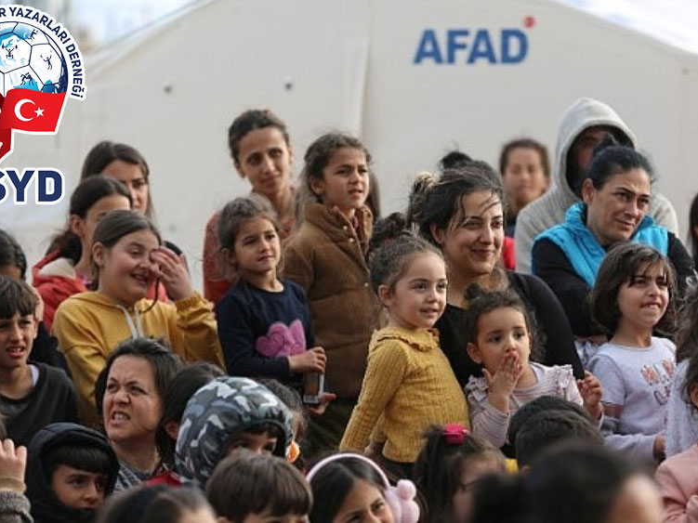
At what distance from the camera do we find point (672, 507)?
8155 millimetres

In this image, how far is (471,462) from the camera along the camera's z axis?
821cm

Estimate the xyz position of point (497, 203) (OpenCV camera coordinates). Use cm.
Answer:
(47, -18, 974)

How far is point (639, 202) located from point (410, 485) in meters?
3.15

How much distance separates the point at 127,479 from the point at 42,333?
4.46 ft

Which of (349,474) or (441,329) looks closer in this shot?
(349,474)

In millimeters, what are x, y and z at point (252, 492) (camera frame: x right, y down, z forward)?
(-212, 508, 6803)

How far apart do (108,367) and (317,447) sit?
1.38m

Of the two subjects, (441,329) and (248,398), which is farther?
(441,329)

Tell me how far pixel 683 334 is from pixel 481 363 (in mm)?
697

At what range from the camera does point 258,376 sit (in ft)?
32.6

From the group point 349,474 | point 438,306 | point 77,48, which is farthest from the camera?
point 77,48

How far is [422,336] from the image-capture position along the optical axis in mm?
9174

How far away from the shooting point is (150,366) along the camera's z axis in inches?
351

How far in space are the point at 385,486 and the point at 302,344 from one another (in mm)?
2614

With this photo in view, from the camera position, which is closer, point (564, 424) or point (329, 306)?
point (564, 424)

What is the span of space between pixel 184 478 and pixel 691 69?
807 centimetres

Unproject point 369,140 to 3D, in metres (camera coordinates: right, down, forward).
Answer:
(0.11, -0.64, 16.51)

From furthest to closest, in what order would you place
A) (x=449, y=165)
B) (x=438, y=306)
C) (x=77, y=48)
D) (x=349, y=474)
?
(x=77, y=48) → (x=449, y=165) → (x=438, y=306) → (x=349, y=474)

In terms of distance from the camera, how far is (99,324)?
1021cm

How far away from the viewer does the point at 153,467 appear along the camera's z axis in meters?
8.81

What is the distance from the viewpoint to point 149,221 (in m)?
10.6

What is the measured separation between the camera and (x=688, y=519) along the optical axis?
7930 millimetres
